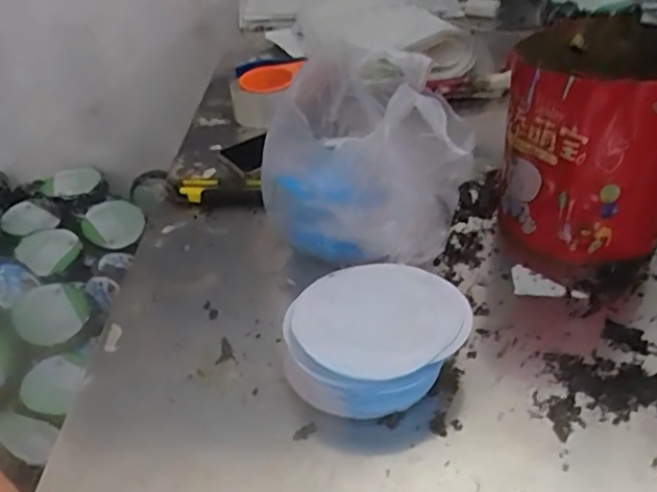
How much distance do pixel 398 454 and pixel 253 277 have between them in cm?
23.5

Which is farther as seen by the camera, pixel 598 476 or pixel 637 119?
pixel 637 119

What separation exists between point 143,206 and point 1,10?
55.7 cm

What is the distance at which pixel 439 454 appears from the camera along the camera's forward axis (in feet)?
1.476

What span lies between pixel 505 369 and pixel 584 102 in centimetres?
22.1

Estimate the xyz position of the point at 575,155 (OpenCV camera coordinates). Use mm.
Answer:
(213, -78, 554)

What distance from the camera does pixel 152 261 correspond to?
2.135 ft

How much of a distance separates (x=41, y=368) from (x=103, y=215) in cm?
46.2

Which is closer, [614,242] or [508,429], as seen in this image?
[508,429]

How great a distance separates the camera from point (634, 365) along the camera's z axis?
0.511 m

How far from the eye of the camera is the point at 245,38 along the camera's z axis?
4.008 ft

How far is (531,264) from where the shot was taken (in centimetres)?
61.6

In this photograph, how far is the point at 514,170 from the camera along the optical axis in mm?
616

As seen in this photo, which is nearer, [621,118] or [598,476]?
[598,476]

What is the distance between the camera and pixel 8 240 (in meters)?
1.616

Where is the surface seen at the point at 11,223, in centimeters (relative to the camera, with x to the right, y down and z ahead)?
(-81.2, -5.8, 164.7)

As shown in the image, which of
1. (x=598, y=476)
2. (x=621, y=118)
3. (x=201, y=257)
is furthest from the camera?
(x=201, y=257)

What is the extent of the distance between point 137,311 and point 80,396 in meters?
0.106

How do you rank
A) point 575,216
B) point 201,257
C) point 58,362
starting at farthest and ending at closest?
1. point 58,362
2. point 201,257
3. point 575,216

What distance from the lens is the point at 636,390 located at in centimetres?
48.5

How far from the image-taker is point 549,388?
49.4 centimetres

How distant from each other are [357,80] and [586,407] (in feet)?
1.122

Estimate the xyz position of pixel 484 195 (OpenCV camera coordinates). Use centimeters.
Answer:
(17.2, -5.6, 70.6)
